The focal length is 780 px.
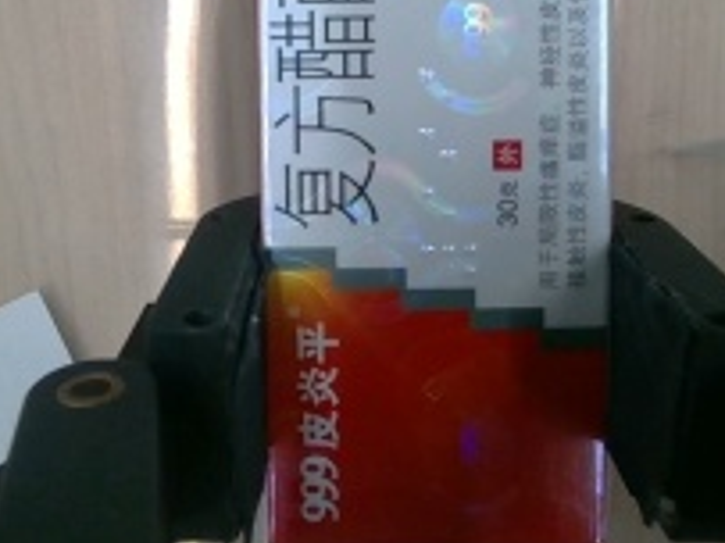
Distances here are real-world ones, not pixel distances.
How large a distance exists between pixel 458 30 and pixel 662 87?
0.209ft

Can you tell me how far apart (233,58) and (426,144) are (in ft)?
0.191

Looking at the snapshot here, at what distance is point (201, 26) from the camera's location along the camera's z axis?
0.130 metres

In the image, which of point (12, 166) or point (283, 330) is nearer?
point (283, 330)

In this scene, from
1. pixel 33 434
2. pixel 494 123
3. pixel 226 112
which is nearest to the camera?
pixel 33 434

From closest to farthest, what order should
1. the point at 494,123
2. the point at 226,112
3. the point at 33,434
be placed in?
the point at 33,434 → the point at 494,123 → the point at 226,112

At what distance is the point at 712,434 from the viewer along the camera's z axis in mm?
74

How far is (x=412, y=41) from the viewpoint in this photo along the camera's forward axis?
0.084m

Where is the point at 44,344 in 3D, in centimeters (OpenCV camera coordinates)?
(-5.5, 1.3, 13.5)

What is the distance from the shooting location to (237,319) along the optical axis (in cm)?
7.6

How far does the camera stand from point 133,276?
134mm

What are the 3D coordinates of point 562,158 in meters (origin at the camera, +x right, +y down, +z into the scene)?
(0.022, -0.013, 0.086)

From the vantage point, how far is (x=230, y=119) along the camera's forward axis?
13.2 cm

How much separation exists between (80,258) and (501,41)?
8.4 cm

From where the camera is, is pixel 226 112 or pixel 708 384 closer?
pixel 708 384

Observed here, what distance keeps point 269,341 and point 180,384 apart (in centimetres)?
1.7

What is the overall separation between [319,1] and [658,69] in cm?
7.4

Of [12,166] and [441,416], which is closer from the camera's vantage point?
[441,416]

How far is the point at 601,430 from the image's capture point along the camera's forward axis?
90mm

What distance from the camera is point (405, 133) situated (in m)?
0.086

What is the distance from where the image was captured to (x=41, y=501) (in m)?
0.056

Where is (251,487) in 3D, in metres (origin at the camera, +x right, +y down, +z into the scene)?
(-0.012, 0.022, 0.083)
